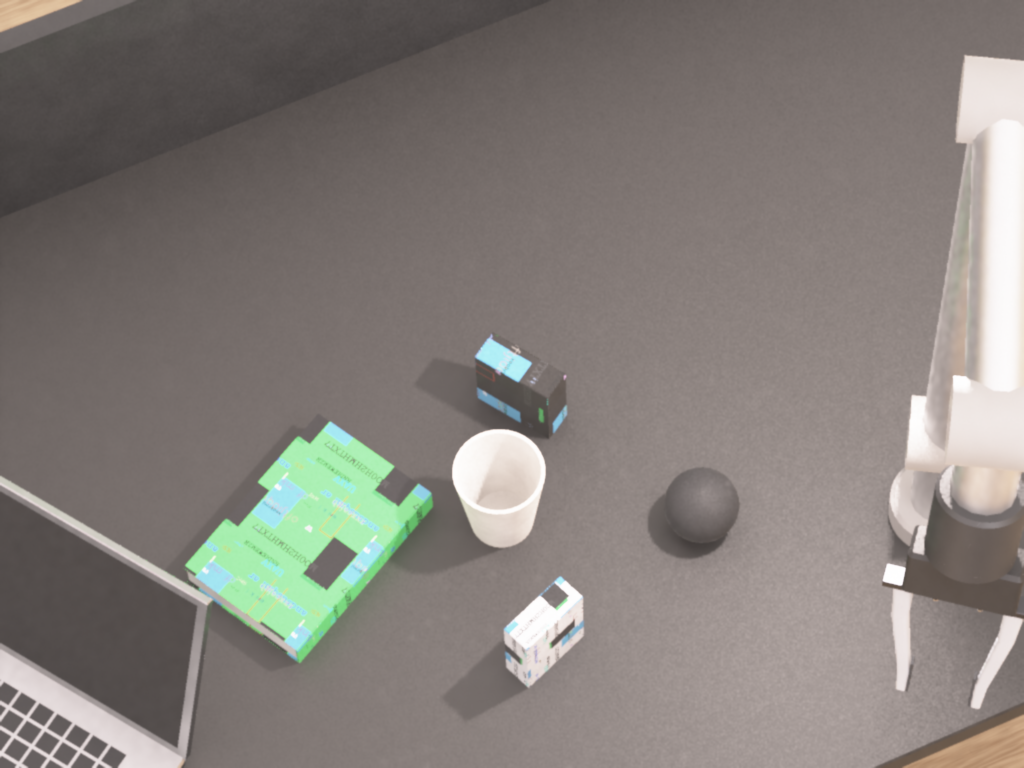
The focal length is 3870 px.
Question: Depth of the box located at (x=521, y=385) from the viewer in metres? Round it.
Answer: The camera is 3.4 meters from the box located at (x=521, y=385).

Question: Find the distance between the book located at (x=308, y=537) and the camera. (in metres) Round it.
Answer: I'd estimate 3.4 meters.

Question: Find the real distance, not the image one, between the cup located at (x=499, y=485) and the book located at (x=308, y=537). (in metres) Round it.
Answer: 0.2 meters

